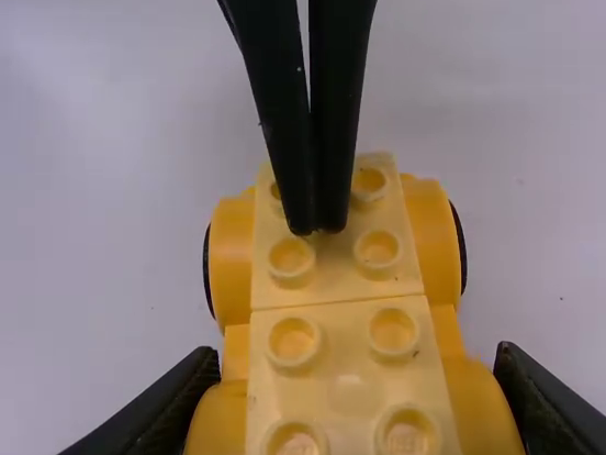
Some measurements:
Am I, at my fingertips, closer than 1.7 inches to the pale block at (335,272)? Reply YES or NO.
YES
